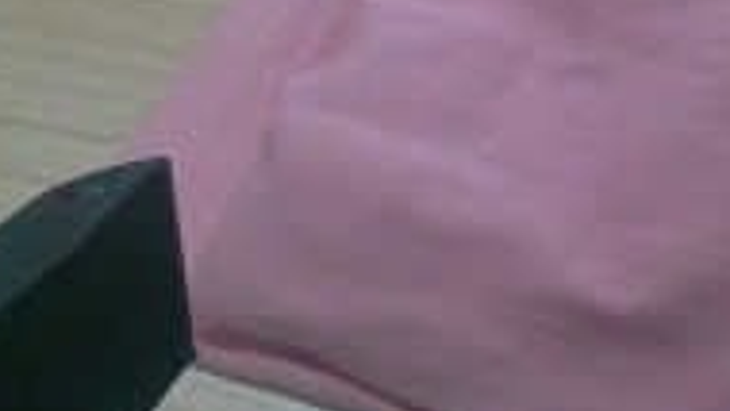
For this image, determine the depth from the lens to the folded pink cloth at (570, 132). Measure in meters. 0.178
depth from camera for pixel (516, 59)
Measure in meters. 0.194
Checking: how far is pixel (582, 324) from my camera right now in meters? 0.156
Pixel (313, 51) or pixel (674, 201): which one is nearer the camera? pixel (674, 201)
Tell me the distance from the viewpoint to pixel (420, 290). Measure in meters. 0.166
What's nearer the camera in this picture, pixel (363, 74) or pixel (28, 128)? pixel (363, 74)
